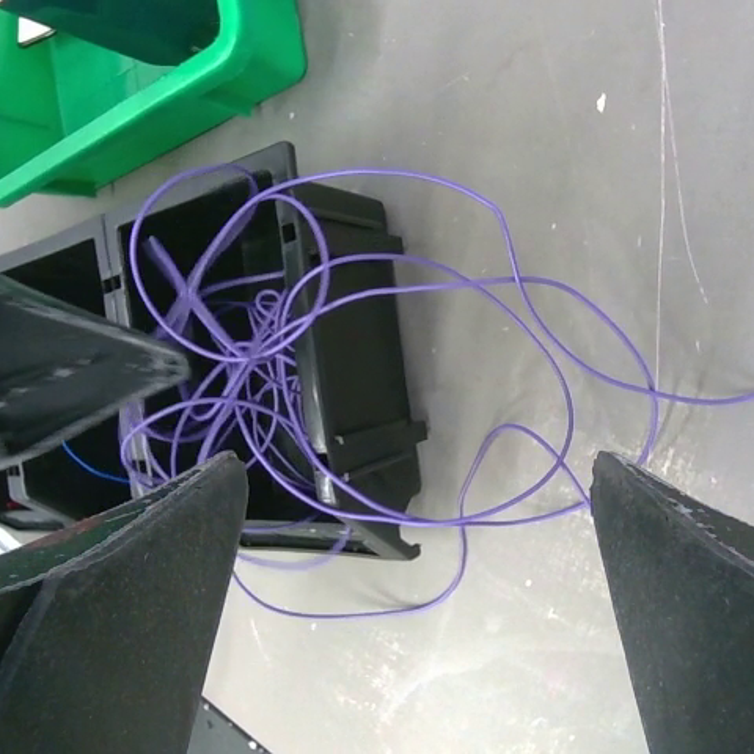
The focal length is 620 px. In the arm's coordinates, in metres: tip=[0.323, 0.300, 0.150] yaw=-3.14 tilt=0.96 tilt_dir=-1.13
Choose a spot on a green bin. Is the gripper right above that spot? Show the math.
Green bin: at (62, 113)
Where the gripper would land: (581, 419)
Error right in the image ≈ -0.367 m
Error up in the image ≈ 0.195 m
Image right, in the arm's axes = (cos(yaw), sin(yaw)) = (cos(-3.14), sin(-3.14)) = (-1.000, -0.002)
Image up, in the arm's axes = (-sin(yaw), cos(yaw)) = (0.002, -1.000)
Move = error right × image right + error up × image up = -0.367 × (-1.000, -0.002) + 0.195 × (0.002, -1.000) = (0.367, -0.194) m
Target = tip + move = (0.323, 0.300) + (0.367, -0.194) = (0.690, 0.106) m
Length of the move = √(0.367² + (-0.194)²) = 0.415 m
Lined up (within 0.02 m)? 0.415 ≥ 0.02, so no
